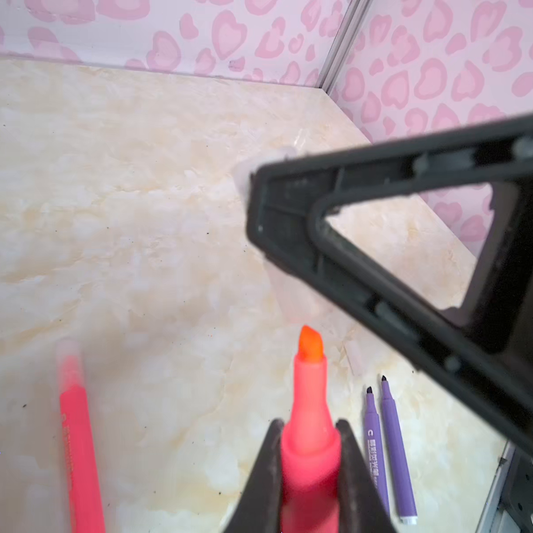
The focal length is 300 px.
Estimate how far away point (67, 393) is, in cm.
20.9
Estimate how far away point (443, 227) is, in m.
0.62
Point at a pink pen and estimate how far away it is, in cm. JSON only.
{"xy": [83, 483], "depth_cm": 18.7}
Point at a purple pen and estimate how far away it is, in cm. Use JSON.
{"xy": [403, 491], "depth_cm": 27.6}
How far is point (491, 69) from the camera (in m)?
0.56
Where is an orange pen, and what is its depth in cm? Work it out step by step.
Pixel: (311, 448)
Endpoints: (283, 429), (336, 429)
Size in pixels = 336 − 283 = 53 px
Actual size ≈ 1.3 cm
Depth = focal length × actual size / size in pixels = 300 × 1.3 / 53 = 7.4 cm
